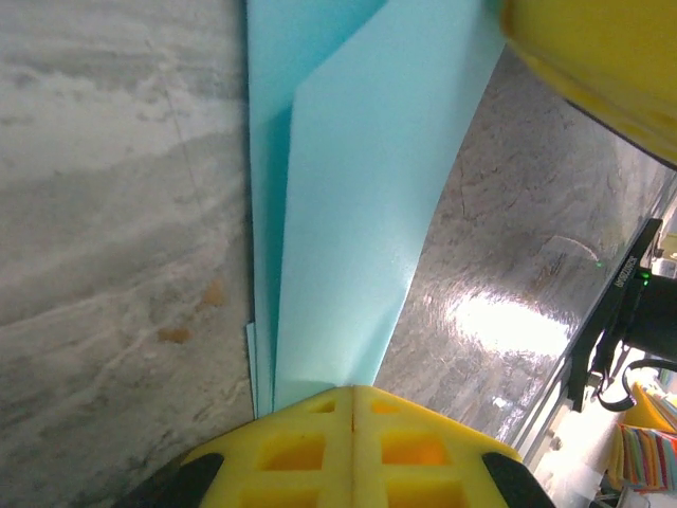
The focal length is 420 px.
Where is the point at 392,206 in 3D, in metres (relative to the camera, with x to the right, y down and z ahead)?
(0.010, -0.010, 0.087)

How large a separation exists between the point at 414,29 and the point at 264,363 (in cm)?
6.6

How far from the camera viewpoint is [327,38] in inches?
2.48

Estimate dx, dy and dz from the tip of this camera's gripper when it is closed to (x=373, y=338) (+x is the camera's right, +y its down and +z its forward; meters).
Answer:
(0.006, -0.016, 0.001)

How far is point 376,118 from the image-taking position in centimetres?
7.5

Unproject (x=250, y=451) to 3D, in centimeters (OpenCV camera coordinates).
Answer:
(-1.5, 3.1, 6.5)

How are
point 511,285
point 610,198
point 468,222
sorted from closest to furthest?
point 468,222
point 511,285
point 610,198

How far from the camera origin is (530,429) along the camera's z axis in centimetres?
24.0

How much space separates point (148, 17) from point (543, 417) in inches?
11.42

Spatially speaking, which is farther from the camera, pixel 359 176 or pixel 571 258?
pixel 571 258

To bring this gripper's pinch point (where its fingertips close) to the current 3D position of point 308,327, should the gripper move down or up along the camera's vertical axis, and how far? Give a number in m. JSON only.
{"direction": "up", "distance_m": 0.021}

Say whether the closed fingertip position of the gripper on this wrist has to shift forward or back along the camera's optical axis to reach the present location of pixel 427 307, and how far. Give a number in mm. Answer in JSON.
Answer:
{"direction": "forward", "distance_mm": 19}

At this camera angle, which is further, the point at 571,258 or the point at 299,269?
the point at 571,258

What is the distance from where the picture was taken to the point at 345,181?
2.92 inches

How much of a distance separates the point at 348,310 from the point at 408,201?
0.03 metres

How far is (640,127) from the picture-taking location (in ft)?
0.23

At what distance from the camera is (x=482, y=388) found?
0.529 ft

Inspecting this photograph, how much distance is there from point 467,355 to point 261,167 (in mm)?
107

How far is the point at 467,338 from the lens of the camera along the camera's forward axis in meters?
0.14

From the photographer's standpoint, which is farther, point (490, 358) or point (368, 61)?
point (490, 358)

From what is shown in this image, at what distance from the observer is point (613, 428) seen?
1.936ft

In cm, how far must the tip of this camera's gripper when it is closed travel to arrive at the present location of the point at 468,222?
6.1

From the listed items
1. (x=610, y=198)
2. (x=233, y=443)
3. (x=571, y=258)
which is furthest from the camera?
(x=610, y=198)

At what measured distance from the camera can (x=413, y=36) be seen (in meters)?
0.08

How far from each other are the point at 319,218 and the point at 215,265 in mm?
20

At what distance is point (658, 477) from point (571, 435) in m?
0.42

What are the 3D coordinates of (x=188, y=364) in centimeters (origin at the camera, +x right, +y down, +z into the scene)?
(-2.3, 1.7, 6.3)
